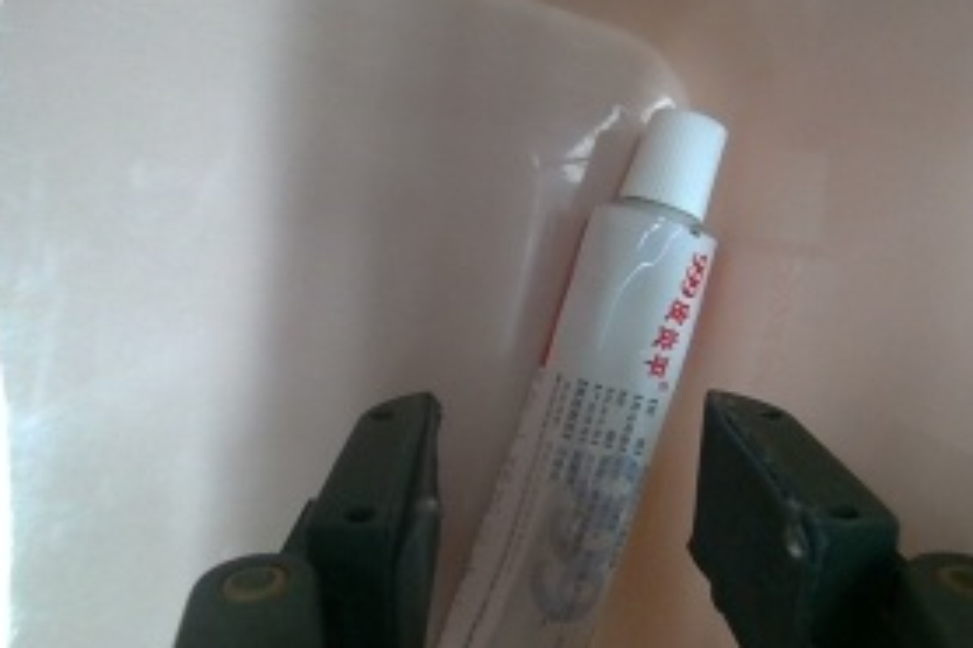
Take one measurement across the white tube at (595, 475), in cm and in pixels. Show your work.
True size ~ 2.5 cm
Edge pixels: (511, 445), (643, 492)
Size in pixels = sqrt((643 - 511)**2 + (492 - 445)**2) = 140 px
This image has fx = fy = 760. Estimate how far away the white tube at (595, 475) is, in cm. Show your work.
Distance = focal length * true size / size in pixels = 760 * 2.5 / 140 = 13.6 cm
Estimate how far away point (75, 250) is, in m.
0.115
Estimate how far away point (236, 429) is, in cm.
12.7
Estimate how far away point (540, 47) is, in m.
0.133
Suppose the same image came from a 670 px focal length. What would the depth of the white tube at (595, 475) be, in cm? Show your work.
Distance = focal length * true size / size in pixels = 670 * 2.5 / 140 = 12.0 cm
